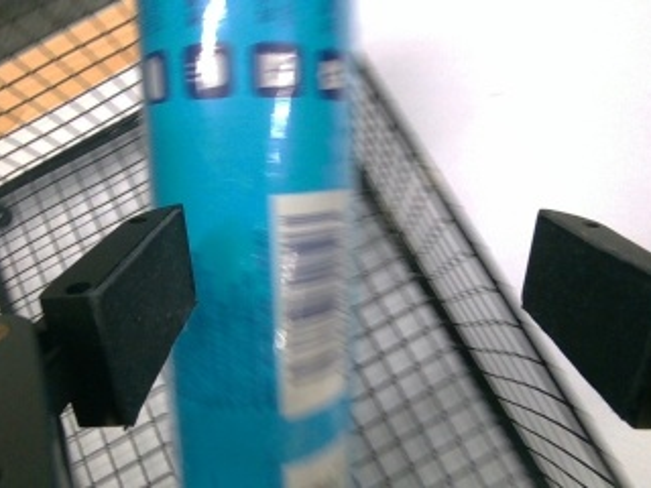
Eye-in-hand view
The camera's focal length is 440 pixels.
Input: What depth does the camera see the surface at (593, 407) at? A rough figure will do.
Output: Around 8 inches
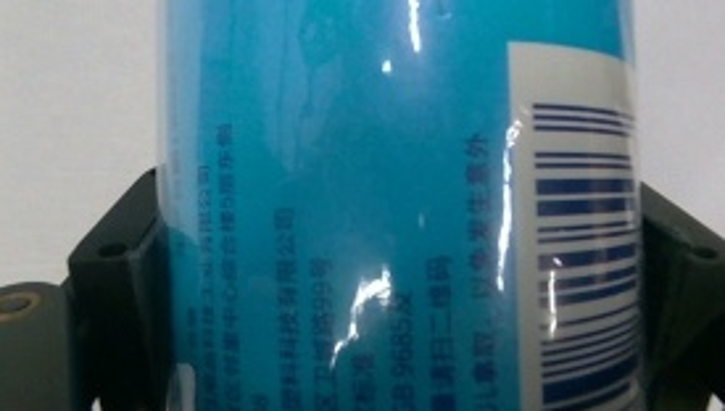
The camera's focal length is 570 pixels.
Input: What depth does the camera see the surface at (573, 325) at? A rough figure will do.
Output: Around 3 inches
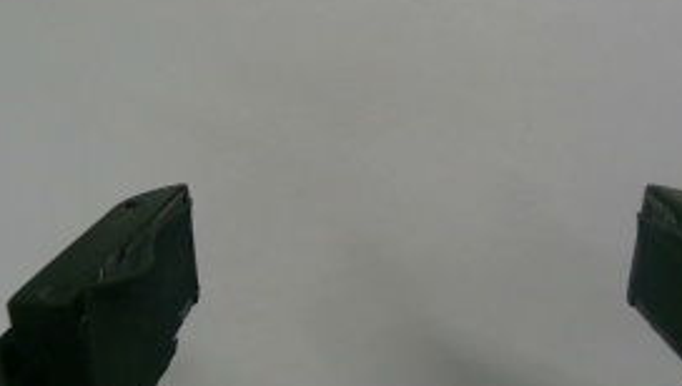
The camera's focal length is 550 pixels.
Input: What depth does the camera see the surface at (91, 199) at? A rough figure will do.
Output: Around 6 inches
